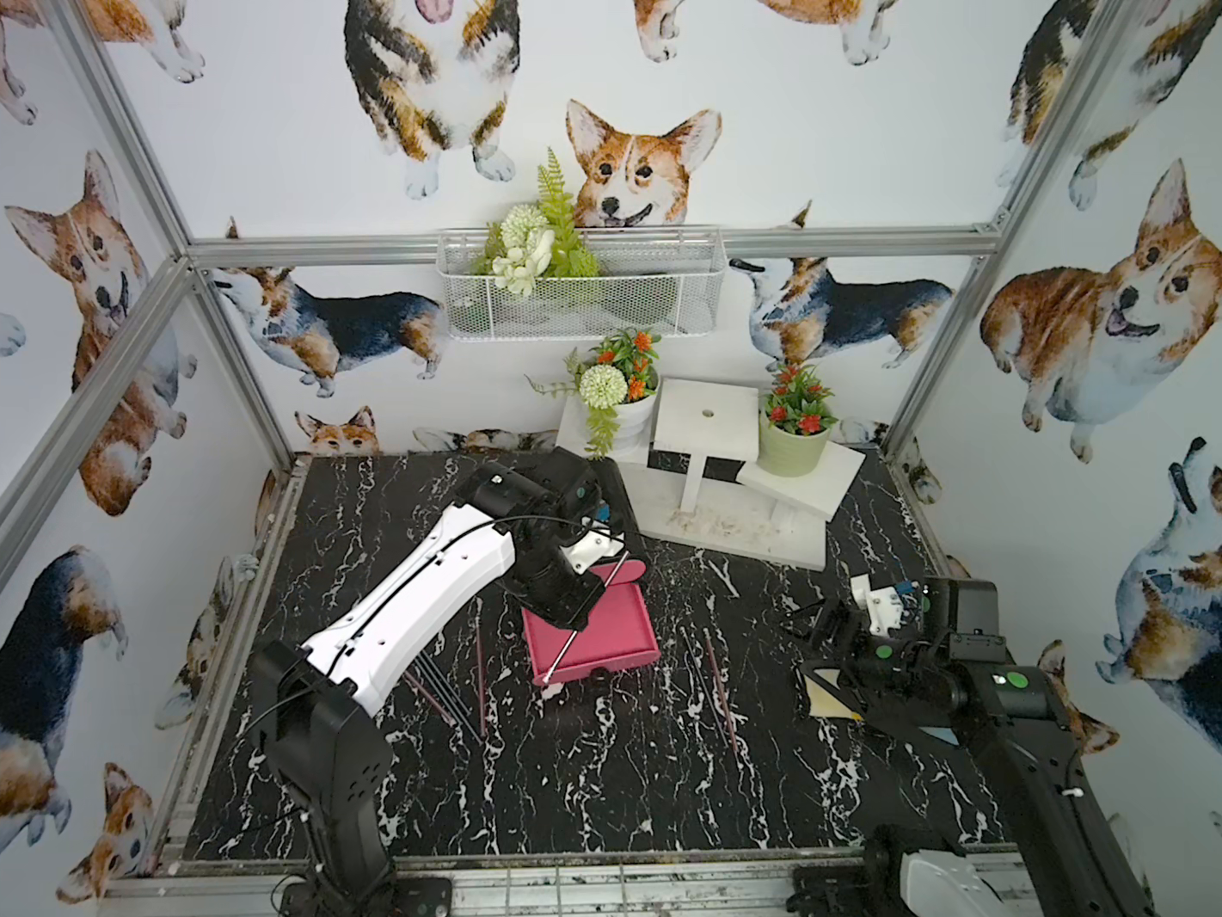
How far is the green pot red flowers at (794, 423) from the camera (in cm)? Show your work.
Physical size ≈ 9.6 cm
Endpoints: (761, 413), (828, 433)
Apparent size = √((828 - 761)² + (433 - 413)²) = 70 px
Focal length ≈ 640 px
Depth = focal length × physical size / apparent size = 640 × 9.6 / 70 = 87.8 cm
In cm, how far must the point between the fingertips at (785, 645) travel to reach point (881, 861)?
23.8
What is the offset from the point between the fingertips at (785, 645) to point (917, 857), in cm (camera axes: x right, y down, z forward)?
8.7, 18.4, -12.9
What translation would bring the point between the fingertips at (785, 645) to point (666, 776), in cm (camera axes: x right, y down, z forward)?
-13.0, 19.3, 8.6
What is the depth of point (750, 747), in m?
0.879
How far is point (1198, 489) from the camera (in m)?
0.687
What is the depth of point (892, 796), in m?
0.841
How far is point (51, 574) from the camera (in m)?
0.687
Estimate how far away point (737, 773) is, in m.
0.859
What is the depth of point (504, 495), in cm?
56.0
